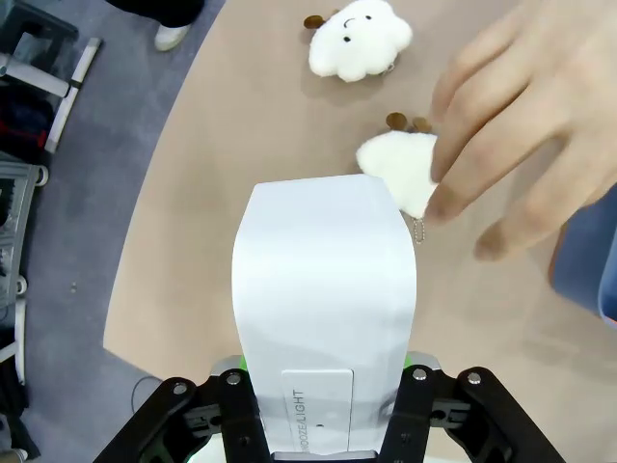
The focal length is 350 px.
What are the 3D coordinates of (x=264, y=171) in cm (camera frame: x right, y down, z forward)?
(-3.9, -5.8, 30.7)

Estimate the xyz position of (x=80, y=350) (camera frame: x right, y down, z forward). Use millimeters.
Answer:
(-1016, 508, 1270)

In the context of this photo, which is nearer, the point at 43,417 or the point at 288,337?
the point at 288,337

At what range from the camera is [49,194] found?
1165 millimetres

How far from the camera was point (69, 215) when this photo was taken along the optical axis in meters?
1.180

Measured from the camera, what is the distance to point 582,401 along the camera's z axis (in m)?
0.340

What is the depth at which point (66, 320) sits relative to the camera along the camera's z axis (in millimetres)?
1251

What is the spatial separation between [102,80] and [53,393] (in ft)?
4.971

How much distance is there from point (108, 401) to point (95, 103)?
1297 mm

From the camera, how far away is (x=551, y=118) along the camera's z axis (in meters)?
0.101

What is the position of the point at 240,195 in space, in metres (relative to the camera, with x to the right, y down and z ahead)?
(-0.061, -0.037, 0.311)

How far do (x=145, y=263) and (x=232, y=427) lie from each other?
282mm

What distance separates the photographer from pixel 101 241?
118.6 cm

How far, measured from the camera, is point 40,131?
112.2cm

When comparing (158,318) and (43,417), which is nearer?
(158,318)

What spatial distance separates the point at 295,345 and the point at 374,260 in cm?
3.1

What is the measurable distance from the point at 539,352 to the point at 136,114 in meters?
1.313

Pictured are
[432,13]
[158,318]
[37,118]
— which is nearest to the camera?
[432,13]

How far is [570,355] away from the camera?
32.9cm

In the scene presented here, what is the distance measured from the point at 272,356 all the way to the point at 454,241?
26.7 centimetres

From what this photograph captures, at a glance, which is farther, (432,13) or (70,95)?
(70,95)

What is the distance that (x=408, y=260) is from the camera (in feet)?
0.272

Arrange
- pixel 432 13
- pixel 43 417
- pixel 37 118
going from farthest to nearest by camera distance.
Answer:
pixel 43 417, pixel 37 118, pixel 432 13
